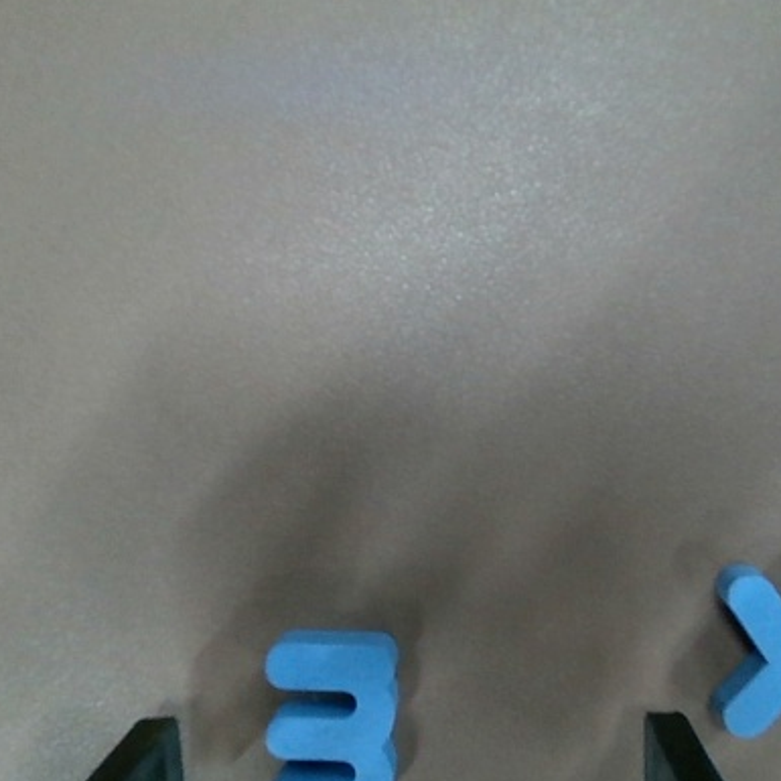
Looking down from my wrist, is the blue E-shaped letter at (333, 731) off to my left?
Yes.
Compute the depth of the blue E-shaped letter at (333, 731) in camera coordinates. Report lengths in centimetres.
14.1
